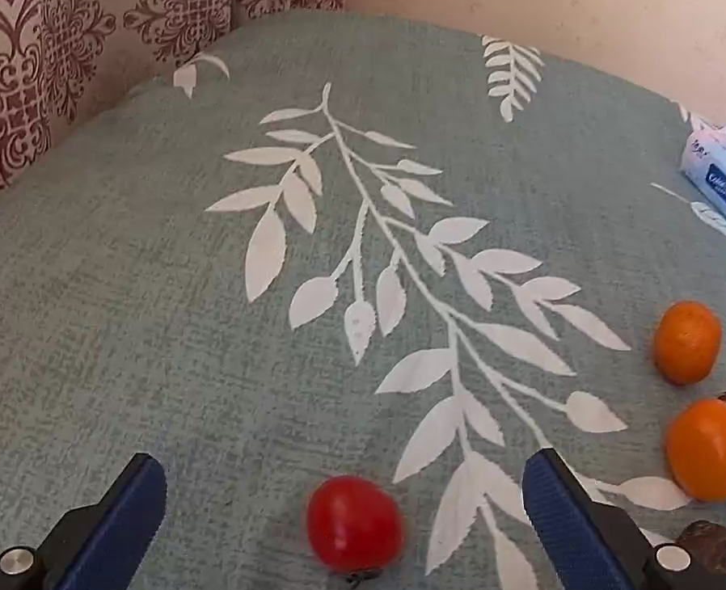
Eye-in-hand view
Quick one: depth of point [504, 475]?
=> 15.8 cm
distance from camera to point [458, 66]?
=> 41.8 cm
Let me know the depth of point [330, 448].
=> 15.6 cm
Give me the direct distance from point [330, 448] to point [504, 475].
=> 6.1 cm
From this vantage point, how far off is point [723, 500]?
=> 15.8 cm
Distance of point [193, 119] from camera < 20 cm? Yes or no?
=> No
